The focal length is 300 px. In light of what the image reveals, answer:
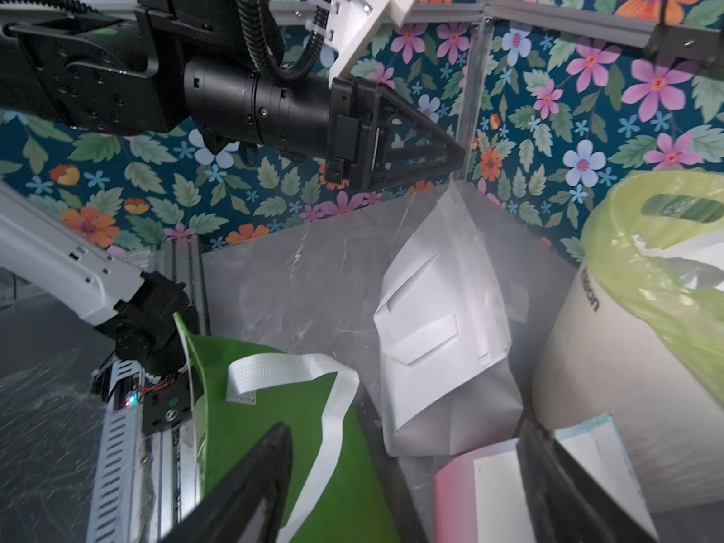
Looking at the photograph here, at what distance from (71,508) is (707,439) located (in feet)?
2.09

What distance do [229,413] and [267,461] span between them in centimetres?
15.5

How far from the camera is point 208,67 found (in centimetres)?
21.2

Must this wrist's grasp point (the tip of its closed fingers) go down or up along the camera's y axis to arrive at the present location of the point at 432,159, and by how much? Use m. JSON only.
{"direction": "up", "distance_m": 0.128}

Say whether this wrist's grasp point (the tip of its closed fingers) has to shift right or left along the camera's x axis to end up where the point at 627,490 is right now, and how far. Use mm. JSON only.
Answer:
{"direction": "right", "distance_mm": 146}

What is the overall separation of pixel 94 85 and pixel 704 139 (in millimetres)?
705

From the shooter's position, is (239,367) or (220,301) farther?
(220,301)

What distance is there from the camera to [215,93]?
215 millimetres

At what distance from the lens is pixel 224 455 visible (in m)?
0.20

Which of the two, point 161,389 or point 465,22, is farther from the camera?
point 465,22

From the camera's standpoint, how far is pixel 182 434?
0.46 m

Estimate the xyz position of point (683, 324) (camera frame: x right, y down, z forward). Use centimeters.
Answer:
(20.7, 3.2, 17.3)

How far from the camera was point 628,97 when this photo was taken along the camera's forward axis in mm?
469

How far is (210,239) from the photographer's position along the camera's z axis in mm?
766

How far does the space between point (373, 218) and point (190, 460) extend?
0.58m

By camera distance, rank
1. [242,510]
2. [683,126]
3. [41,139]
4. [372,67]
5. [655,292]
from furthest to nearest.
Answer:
[372,67], [41,139], [683,126], [655,292], [242,510]

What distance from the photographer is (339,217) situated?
2.618ft

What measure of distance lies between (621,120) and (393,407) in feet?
1.97

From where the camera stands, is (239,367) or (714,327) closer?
(714,327)

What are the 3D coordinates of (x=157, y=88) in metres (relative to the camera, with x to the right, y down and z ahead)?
(-0.126, -0.106, 0.203)

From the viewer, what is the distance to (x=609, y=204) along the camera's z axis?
26.5 cm

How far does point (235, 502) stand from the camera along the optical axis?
76mm

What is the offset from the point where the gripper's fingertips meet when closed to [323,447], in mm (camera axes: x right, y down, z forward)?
(-40, 80, 151)

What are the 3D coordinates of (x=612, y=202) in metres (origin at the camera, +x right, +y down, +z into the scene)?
(0.240, -0.062, 0.264)

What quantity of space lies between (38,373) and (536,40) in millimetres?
1048

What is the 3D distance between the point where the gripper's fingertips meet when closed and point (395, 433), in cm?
28.3

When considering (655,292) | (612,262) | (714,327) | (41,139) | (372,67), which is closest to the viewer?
(714,327)
